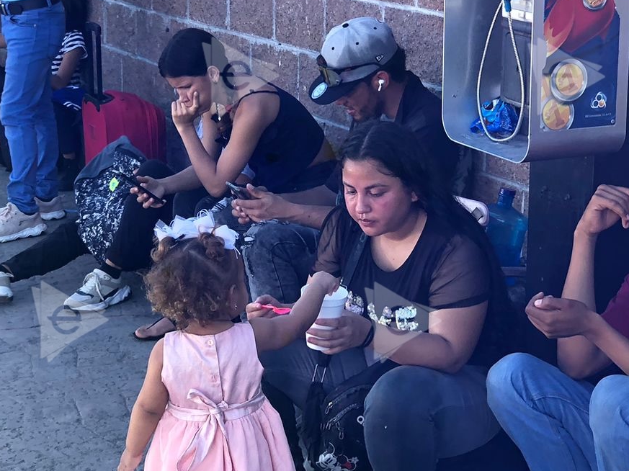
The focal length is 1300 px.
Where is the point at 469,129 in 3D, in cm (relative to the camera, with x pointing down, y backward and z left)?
(-35, -428, -51)

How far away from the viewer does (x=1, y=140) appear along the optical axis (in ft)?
25.1

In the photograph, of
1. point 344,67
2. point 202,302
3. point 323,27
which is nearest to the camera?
point 202,302

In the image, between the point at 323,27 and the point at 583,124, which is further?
the point at 323,27

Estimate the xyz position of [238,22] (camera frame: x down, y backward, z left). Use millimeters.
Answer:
(-1006, -6118, 361)

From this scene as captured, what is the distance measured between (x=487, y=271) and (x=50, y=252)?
2602mm

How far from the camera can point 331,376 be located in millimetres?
3862

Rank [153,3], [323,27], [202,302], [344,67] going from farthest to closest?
[153,3], [323,27], [344,67], [202,302]

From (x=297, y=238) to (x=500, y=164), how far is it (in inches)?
30.2

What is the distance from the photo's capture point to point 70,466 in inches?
167

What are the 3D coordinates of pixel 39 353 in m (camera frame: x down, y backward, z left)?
(0.47, -5.16, 1.10)

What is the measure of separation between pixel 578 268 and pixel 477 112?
0.87 metres

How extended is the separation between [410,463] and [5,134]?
4.02 meters

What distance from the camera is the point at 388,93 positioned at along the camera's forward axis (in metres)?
4.60

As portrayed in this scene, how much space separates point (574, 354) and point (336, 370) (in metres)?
0.71

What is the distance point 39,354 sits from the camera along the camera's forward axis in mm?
5148

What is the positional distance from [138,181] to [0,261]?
123 centimetres

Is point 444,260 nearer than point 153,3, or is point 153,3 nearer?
point 444,260

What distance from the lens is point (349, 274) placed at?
385 cm

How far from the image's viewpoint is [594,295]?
3656 mm

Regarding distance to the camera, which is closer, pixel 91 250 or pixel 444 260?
pixel 444 260

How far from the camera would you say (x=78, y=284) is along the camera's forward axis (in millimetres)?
5942

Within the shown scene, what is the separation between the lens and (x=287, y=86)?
583 cm
